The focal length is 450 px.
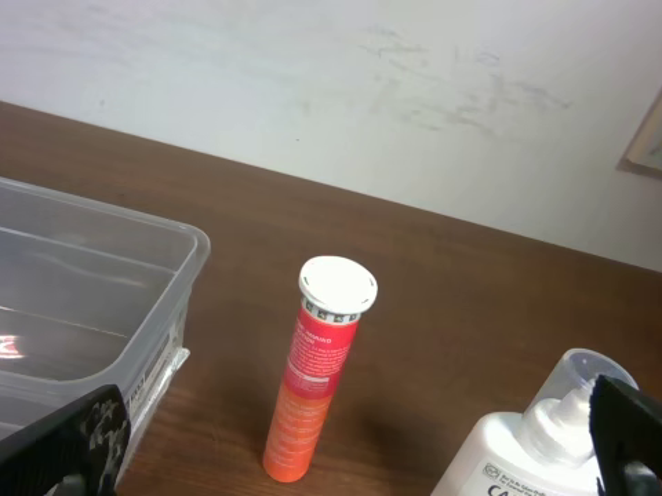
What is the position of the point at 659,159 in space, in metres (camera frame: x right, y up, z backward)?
(0.419, 0.113, -0.555)

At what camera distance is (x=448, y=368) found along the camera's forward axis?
0.364 metres

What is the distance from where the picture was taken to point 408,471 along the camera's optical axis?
0.275m

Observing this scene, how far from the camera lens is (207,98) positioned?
58.8cm

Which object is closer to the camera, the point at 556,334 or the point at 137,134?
the point at 556,334

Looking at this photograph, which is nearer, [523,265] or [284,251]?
[284,251]

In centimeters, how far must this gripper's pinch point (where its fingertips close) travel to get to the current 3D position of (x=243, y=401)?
21.5

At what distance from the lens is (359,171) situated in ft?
2.027

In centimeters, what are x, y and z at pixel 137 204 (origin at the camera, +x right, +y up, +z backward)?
(-20.0, 4.5, -46.6)

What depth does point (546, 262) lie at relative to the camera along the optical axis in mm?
584

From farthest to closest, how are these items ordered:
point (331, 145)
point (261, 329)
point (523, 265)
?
1. point (331, 145)
2. point (523, 265)
3. point (261, 329)

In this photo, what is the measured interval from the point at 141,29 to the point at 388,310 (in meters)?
0.459

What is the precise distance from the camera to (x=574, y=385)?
172mm

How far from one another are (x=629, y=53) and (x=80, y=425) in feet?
2.093

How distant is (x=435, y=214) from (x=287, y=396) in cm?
45.7

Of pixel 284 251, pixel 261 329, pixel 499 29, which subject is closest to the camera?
pixel 261 329

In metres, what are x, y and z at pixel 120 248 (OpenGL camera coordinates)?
(-0.128, 0.000, -0.274)

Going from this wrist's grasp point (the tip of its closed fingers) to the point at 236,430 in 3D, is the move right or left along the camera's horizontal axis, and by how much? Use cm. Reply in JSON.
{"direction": "left", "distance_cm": 5.9}

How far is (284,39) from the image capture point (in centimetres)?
54.5

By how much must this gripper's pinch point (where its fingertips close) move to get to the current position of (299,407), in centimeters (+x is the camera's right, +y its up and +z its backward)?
(-1.7, -4.4, -12.5)

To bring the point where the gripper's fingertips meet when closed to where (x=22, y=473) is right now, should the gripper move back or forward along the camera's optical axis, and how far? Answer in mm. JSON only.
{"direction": "back", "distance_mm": 32}

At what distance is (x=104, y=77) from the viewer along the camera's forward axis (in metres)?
0.587

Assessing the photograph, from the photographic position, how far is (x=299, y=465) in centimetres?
24.8

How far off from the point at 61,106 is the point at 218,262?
387 millimetres

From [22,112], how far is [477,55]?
587 mm

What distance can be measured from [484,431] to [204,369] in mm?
189
